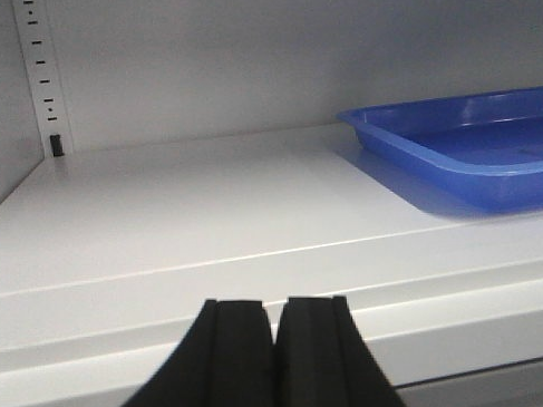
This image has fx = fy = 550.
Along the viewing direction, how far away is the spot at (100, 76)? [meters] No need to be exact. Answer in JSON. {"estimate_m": 0.59}
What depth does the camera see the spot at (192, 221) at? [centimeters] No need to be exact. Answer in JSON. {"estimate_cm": 36}
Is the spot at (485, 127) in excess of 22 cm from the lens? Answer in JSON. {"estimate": true}
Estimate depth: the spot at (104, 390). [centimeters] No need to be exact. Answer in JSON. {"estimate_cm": 21}
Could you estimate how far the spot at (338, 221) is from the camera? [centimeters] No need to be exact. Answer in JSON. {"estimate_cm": 34}
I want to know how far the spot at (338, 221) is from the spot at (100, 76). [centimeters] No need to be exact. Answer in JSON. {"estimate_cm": 37}
